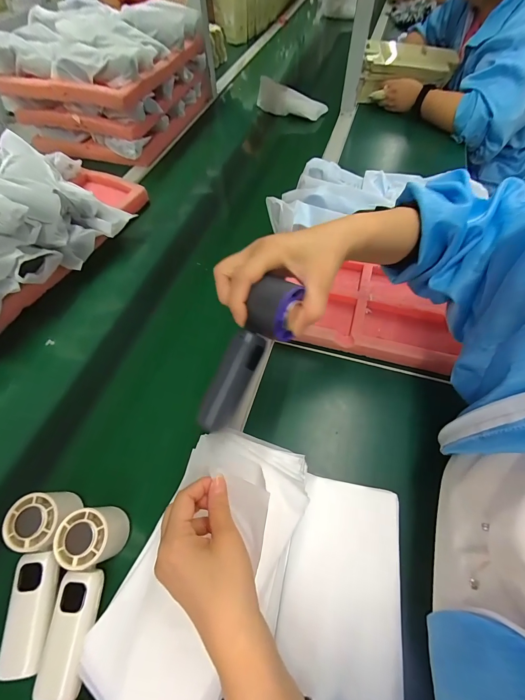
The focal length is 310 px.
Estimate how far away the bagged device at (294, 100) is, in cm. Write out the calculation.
Edges: (260, 79), (327, 111)
Physical span ≈ 21.3 cm
Span in the image = √((327 - 260)² + (111 - 79)²) = 74 px
Depth = focal length × physical span / span in the image = 310 × 21.3 / 74 = 89.2 cm
